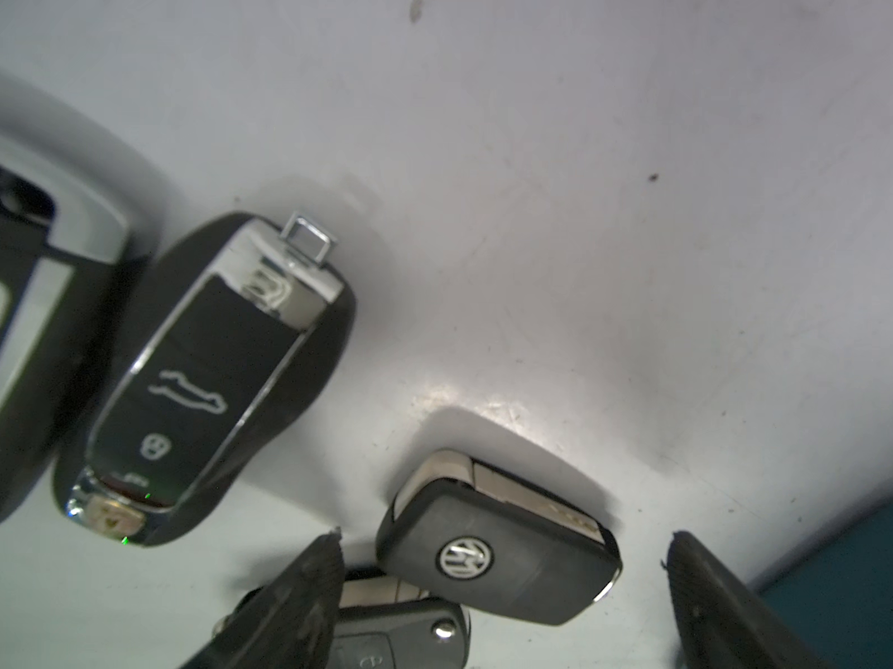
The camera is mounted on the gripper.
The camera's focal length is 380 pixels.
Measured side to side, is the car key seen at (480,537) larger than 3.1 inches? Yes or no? No
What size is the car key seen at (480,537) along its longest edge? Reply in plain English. close to 2.5 inches
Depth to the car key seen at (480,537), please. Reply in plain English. I'd say 3.5 inches.
